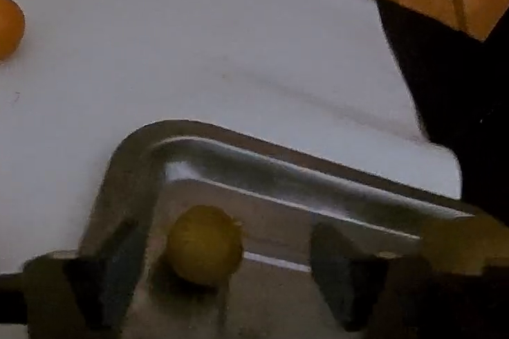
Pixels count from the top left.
Prompt: check: width of the small round brownish-green fruit near x=205, y=251 < 44 mm? Write 1 for yes and 0 for no.
Response: 1

Prompt: How far is the small round brownish-green fruit near x=205, y=251 located from the metal tray near x=265, y=323? A rough figure will do.
Response: The distance of the small round brownish-green fruit near x=205, y=251 from the metal tray near x=265, y=323 is about 36 mm.

Prompt: I'd like the distance from the camera to the small round brownish-green fruit near x=205, y=251. A rough figure will do.
Response: The distance from the camera to the small round brownish-green fruit near x=205, y=251 is 165 mm.

